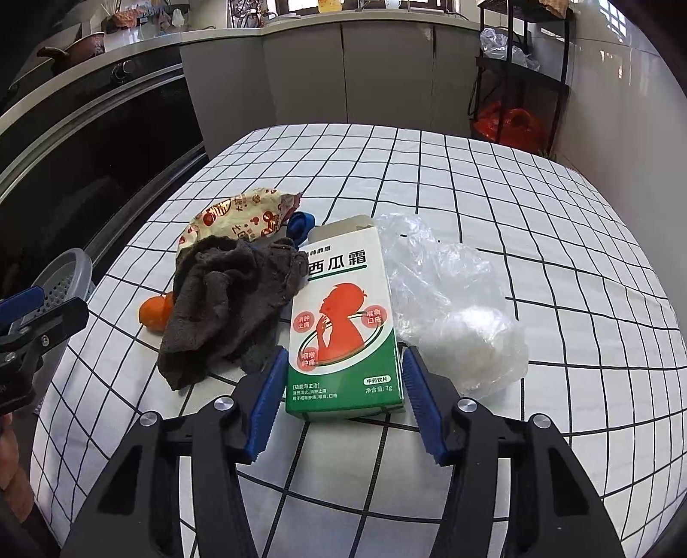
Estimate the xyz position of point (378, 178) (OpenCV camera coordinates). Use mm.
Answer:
(37, -125, 268)

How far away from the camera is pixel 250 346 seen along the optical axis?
0.14 metres

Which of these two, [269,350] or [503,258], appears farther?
[503,258]

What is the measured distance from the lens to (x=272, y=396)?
0.297 feet

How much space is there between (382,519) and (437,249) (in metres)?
0.14

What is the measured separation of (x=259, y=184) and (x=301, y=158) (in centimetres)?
7.8

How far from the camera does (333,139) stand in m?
0.36

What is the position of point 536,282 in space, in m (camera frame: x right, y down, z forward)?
(0.150, -0.008, 0.166)

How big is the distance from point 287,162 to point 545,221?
328 mm

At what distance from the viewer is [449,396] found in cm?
8.1

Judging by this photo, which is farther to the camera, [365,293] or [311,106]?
[311,106]

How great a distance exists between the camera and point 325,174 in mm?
283

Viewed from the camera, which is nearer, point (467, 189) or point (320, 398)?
point (320, 398)

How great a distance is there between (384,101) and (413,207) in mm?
954

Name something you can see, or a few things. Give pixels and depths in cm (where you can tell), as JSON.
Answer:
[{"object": "clear plastic bag", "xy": [450, 300]}, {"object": "green-and-white medicine box", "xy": [343, 317], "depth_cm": 12.0}]

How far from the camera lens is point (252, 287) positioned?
0.14m

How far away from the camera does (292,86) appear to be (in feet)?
2.86

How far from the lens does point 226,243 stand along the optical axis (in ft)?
0.48
